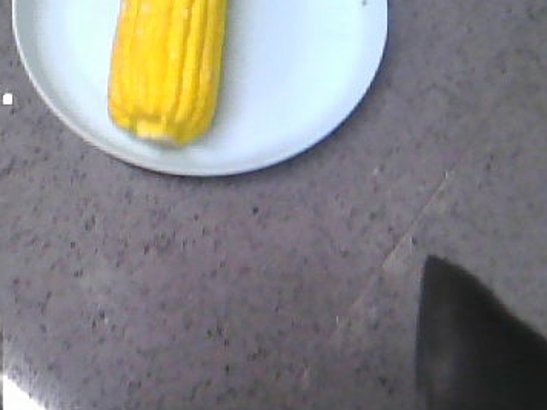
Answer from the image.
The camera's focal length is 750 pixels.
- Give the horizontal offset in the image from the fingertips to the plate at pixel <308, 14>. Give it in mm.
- 51mm to the right.
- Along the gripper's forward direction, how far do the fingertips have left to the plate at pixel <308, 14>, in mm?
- 289mm.
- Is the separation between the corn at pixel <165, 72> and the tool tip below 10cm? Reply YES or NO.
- NO.
